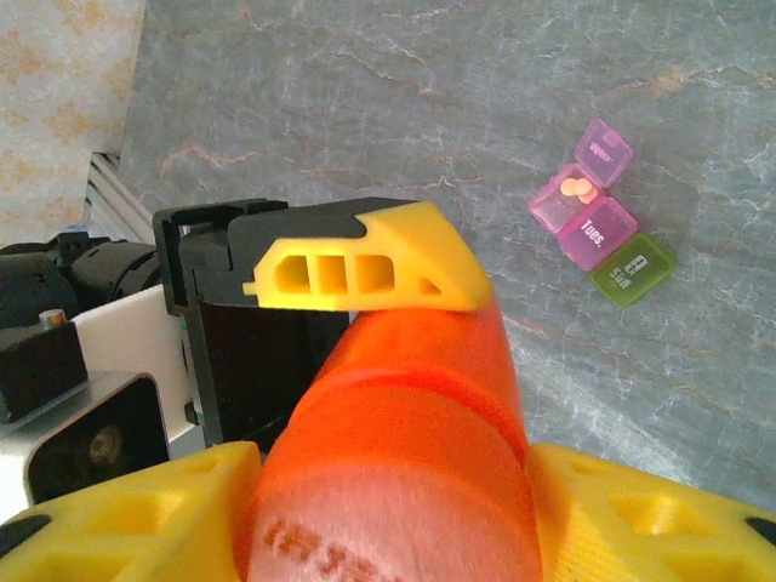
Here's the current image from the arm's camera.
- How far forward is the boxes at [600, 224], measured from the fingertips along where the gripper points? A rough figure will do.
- 8 in
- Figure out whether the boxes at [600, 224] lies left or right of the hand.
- right
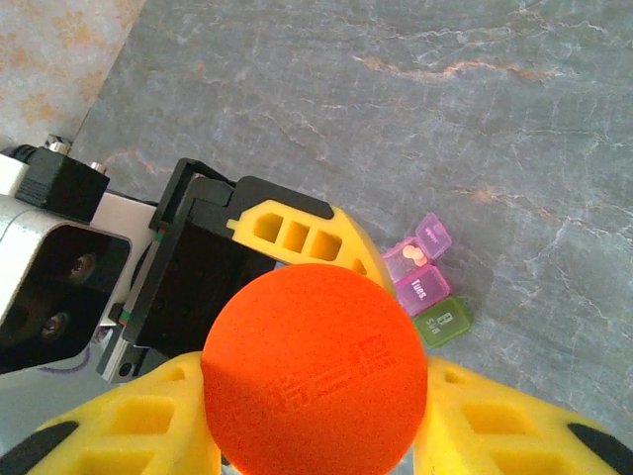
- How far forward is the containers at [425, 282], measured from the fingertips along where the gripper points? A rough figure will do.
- 8 in
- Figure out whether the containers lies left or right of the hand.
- right
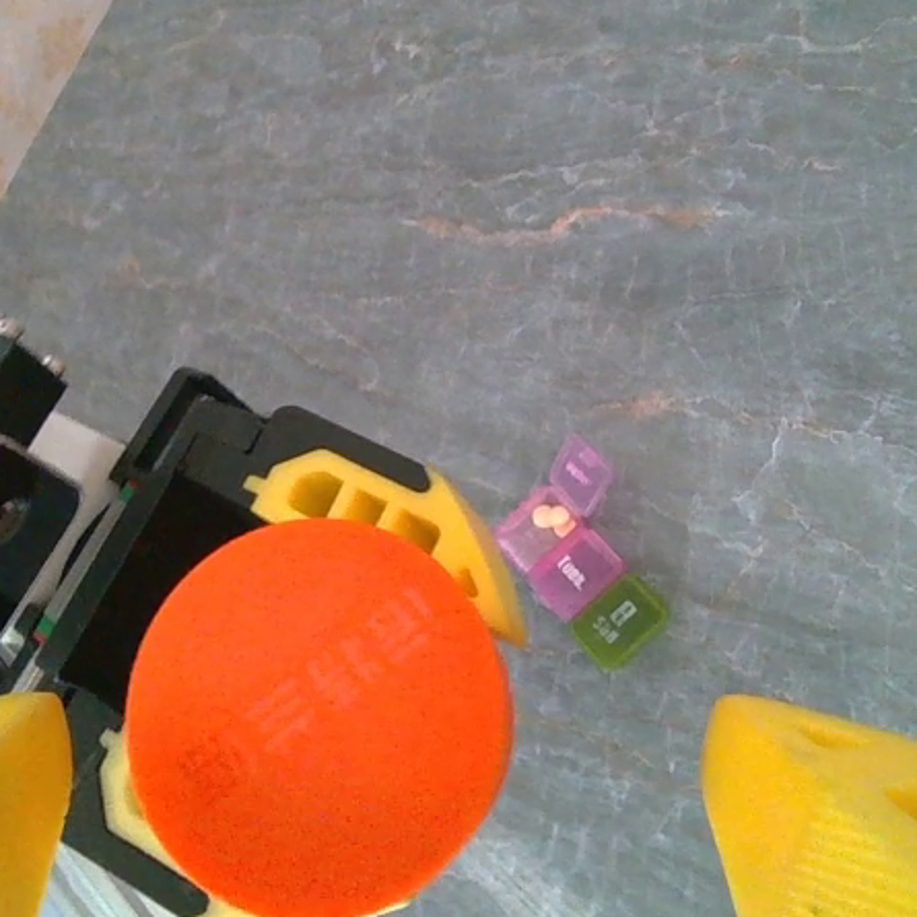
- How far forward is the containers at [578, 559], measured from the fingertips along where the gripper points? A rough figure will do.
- 10 in
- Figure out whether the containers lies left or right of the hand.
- right
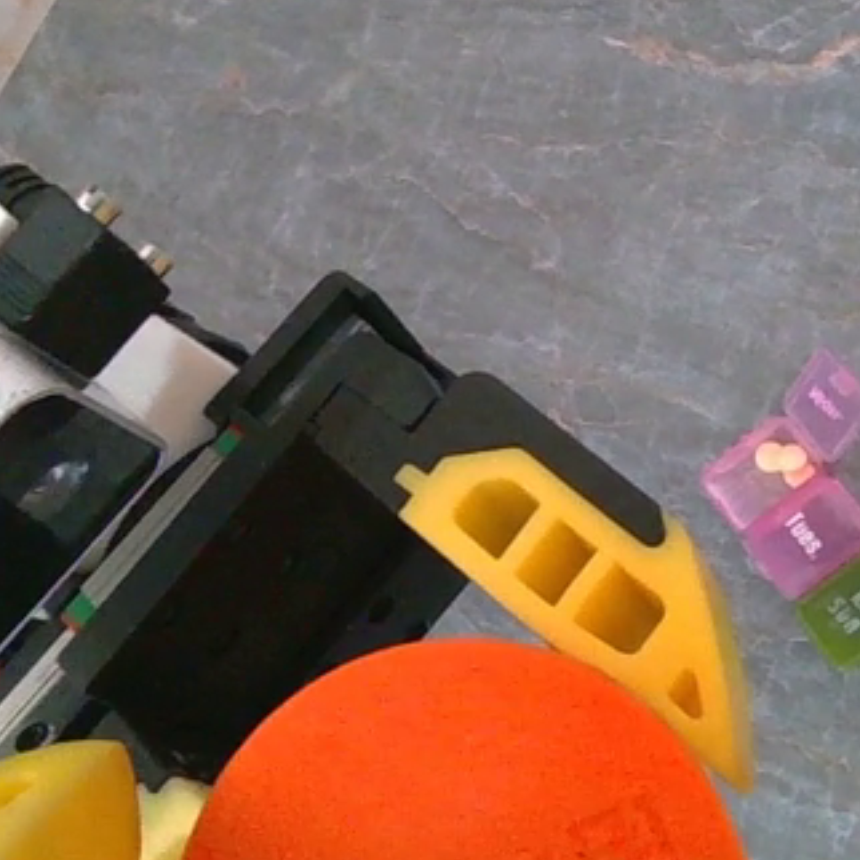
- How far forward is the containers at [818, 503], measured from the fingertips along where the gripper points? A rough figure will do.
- 10 in
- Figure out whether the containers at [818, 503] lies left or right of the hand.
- right
